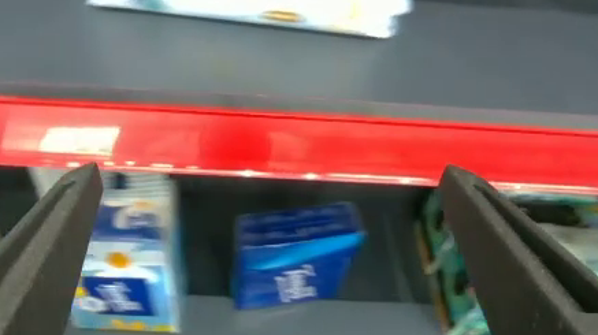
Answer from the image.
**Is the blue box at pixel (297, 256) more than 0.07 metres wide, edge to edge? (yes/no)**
Yes.

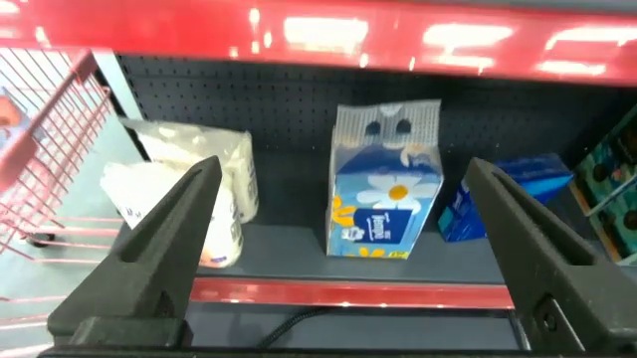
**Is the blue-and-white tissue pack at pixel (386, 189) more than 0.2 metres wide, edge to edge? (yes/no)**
No.

